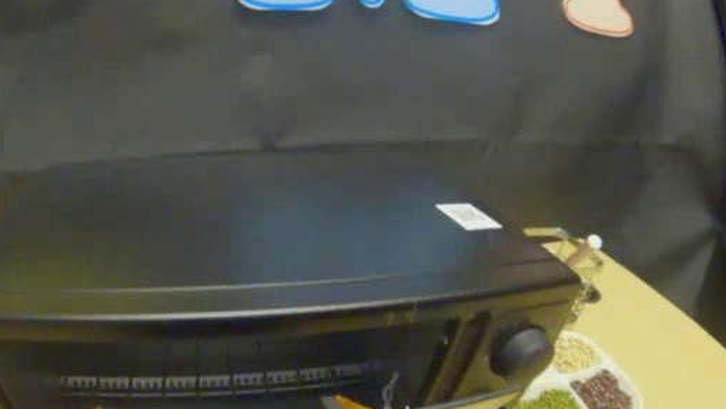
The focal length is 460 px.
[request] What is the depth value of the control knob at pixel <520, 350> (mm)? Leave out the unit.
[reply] 227
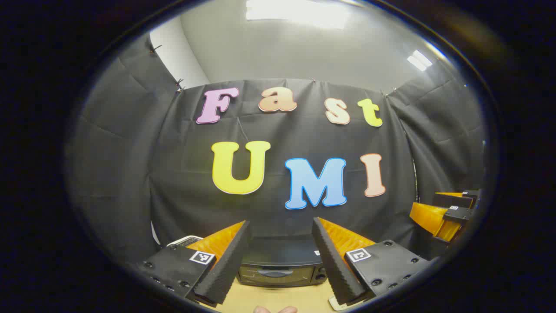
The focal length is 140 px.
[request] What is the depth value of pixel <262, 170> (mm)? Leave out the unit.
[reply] 746
